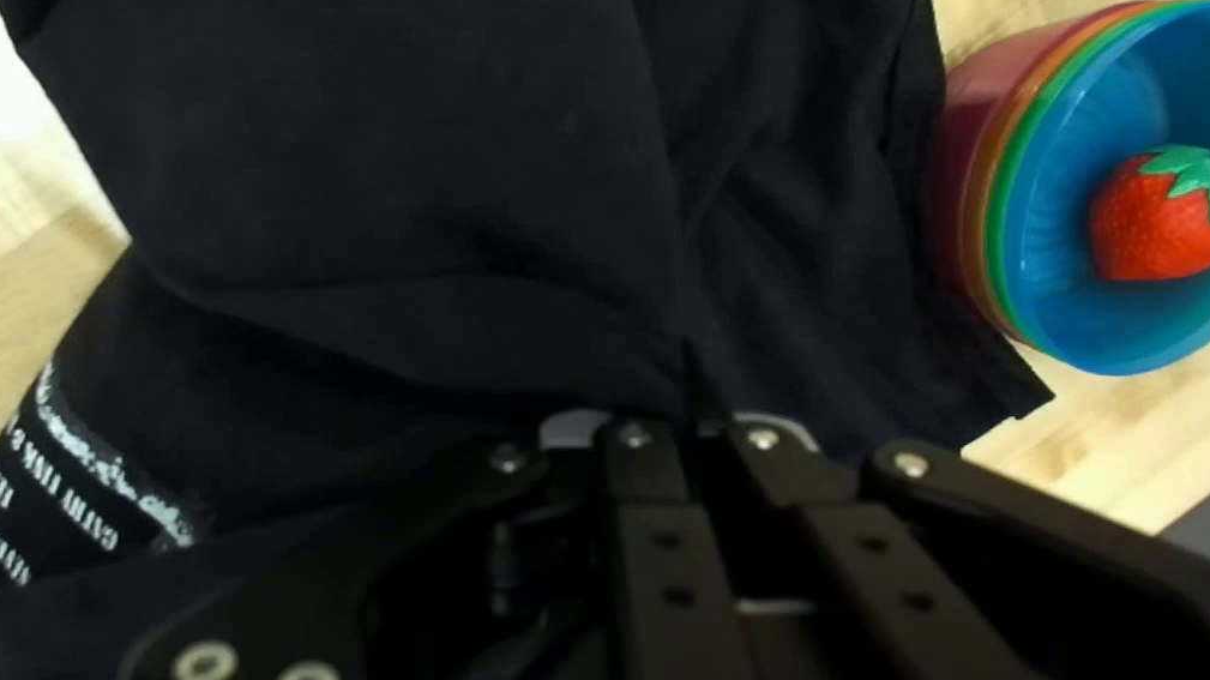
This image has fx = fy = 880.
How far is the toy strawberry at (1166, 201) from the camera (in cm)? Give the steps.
True size: about 4.7 cm
Endpoints: (1156, 150), (1182, 278)
Size in pixels = sqrt((1182 - 1156)^2 + (278 - 150)^2) = 131 px
Depth = focal length * true size / size in pixels = 880 * 4.7 / 131 = 31.6 cm
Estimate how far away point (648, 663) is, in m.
0.07
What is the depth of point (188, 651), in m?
0.08
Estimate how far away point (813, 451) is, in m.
0.12
